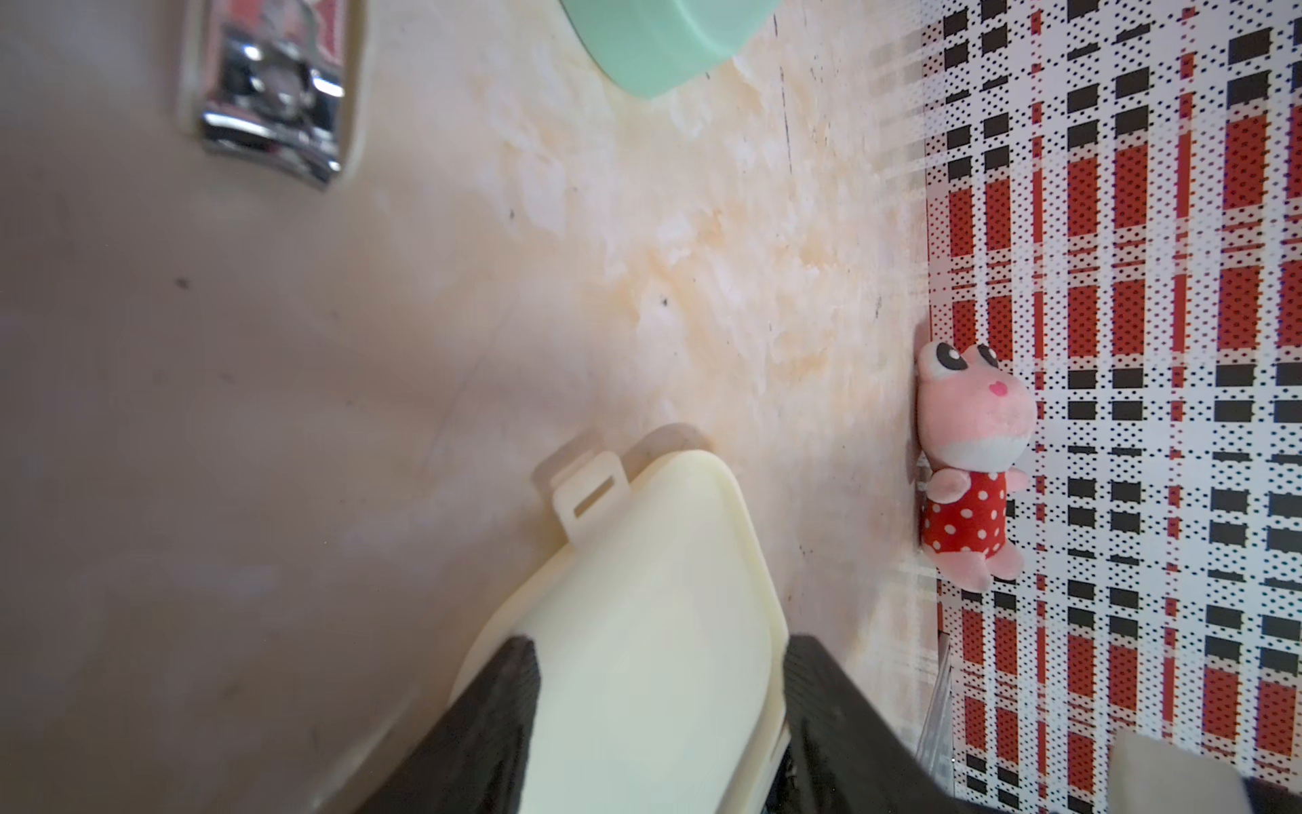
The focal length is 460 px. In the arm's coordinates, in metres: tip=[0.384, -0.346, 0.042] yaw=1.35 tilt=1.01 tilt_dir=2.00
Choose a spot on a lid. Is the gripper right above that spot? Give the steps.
Lid: at (662, 730)
Spot straight below the gripper: (581, 631)
Error right in the picture ≈ 0.032 m
Error up in the picture ≈ -0.037 m
Picture right, in the arm's axes = (cos(yaw), sin(yaw)) = (cos(1.35), sin(1.35)) = (0.219, 0.976)
Picture up, in the arm's axes = (-sin(yaw), cos(yaw)) = (-0.976, 0.219)
Move = error right × picture right + error up × picture up = 0.032 × (0.219, 0.976) + (-0.037) × (-0.976, 0.219) = (0.043, 0.023) m
Target = tip + move = (0.384, -0.346) + (0.043, 0.023) = (0.427, -0.323) m
Length of the move = √(0.043² + 0.023²) = 0.049 m
Lined up (within 0.02 m)? 0.049 ≥ 0.02, so no
